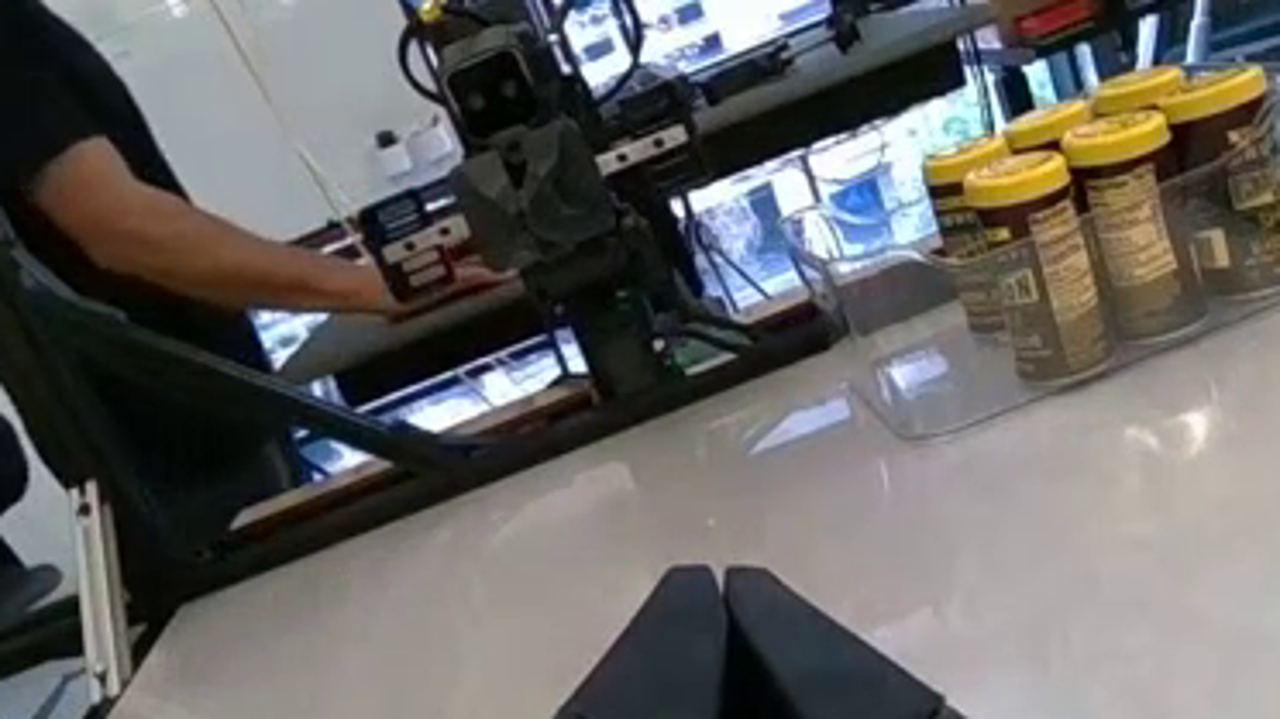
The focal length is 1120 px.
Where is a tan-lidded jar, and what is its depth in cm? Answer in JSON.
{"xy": [1120, 156], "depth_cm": 53.3}
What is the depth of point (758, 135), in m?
1.031
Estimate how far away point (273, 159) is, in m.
3.188
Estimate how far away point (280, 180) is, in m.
3.207
